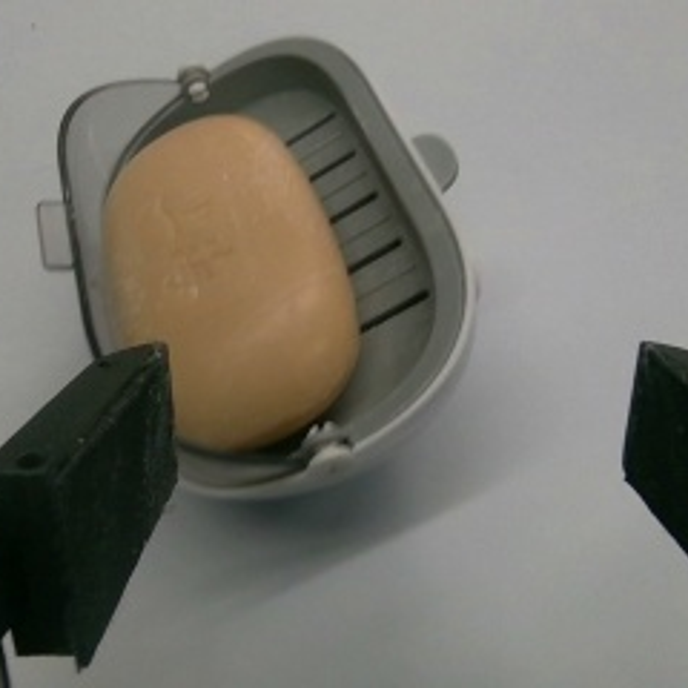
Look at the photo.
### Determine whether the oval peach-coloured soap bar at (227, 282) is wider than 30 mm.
yep

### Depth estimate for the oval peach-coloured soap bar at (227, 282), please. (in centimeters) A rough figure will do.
14 cm

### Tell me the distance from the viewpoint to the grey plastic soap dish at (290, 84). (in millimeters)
186 mm

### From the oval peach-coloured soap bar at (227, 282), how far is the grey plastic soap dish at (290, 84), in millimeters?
82 mm

